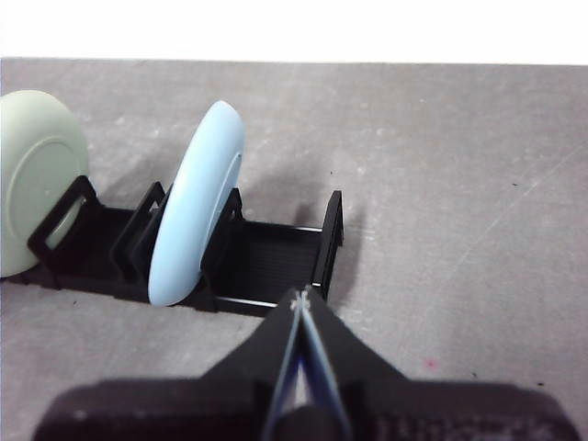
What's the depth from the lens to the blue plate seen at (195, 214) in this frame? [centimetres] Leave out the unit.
31.0
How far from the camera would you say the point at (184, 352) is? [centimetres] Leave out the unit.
40.5
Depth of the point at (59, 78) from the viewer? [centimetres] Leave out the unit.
80.5
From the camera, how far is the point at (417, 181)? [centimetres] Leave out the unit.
52.8
